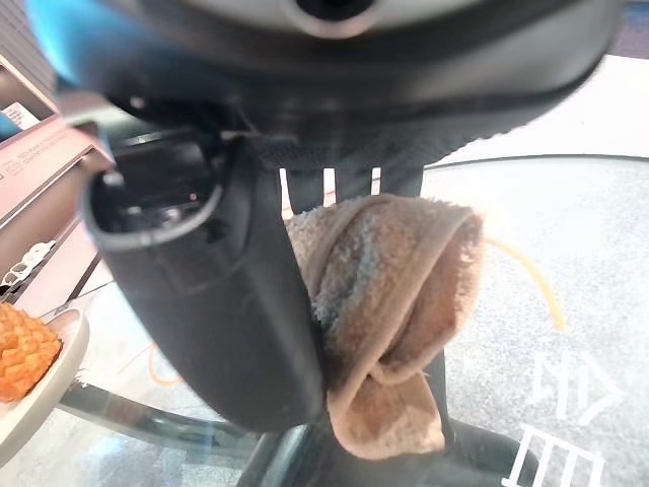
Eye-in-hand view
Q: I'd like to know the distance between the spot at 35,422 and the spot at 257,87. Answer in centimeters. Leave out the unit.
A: 35.0
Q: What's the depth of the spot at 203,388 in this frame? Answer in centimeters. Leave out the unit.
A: 7.3
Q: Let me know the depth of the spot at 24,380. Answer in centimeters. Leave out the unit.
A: 29.4
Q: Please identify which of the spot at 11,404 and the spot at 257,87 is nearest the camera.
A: spot at 257,87
